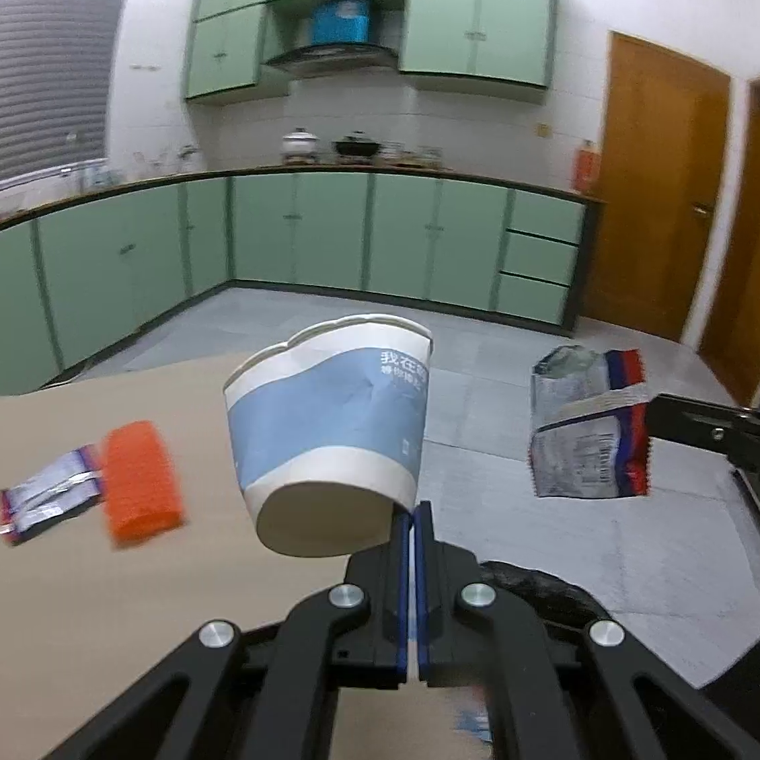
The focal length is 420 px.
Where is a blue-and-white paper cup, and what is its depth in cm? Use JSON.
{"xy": [327, 409], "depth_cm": 12.2}
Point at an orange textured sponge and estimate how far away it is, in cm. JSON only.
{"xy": [144, 504], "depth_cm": 26.2}
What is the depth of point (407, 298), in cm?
221.2
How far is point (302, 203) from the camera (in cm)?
203.5
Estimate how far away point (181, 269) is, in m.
1.879
